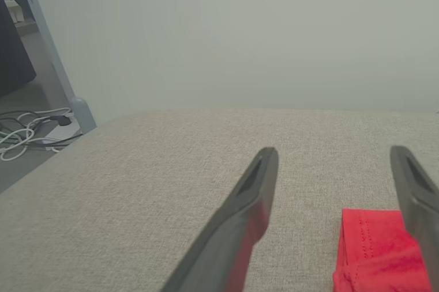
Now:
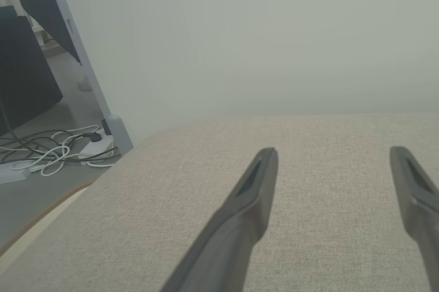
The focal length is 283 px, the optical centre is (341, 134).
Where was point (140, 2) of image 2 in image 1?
out of view
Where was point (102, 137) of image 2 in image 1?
[71, 121]
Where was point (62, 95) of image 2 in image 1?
[35, 74]
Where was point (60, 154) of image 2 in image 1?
[24, 137]
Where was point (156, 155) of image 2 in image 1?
[99, 148]
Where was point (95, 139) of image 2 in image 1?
[63, 123]
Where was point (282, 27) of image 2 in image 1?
[269, 9]
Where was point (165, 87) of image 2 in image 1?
[137, 69]
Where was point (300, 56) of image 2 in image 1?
[288, 43]
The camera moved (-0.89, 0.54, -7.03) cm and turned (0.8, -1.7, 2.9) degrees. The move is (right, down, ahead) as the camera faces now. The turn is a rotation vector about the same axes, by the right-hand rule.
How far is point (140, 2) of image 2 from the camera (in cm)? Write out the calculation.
Same point in image 1: out of view, so can't triangulate
Estimated depth ≈ 69.6 cm
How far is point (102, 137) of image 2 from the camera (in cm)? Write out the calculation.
Same point in image 1: (71, 121)
Lens distortion: too large to triangulate
Estimated depth ≈ 114.9 cm
